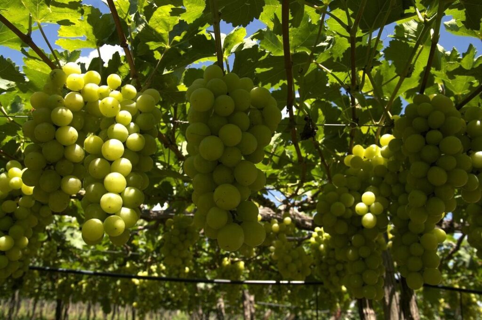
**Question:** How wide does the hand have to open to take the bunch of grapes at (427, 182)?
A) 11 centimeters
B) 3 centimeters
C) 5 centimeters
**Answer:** A

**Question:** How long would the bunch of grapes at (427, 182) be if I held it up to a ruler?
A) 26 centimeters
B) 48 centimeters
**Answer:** A

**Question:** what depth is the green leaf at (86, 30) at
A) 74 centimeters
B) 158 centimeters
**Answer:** A

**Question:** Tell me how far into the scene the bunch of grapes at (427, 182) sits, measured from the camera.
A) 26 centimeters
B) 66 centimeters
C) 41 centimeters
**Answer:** B

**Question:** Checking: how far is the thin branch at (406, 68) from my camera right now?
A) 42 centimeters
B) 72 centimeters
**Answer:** B

